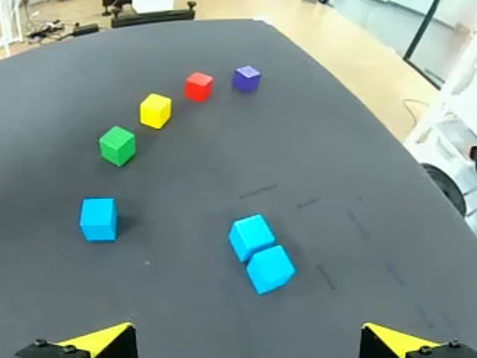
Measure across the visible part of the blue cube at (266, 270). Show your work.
Actual size: about 4.0 cm
Opposite edges: (250, 279), (289, 259)
Apparent size = sqrt((289 - 250)^2 + (279 - 259)^2) = 44 px
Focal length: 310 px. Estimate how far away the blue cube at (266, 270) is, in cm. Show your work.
Depth = focal length * actual size / apparent size = 310 * 4.0 / 44 = 28.2 cm
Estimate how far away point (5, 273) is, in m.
0.222
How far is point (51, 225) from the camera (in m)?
0.263
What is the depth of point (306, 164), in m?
0.395
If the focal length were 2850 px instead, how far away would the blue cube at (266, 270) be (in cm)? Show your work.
Depth = focal length * actual size / apparent size = 2850 * 4.0 / 44 = 259.1 cm
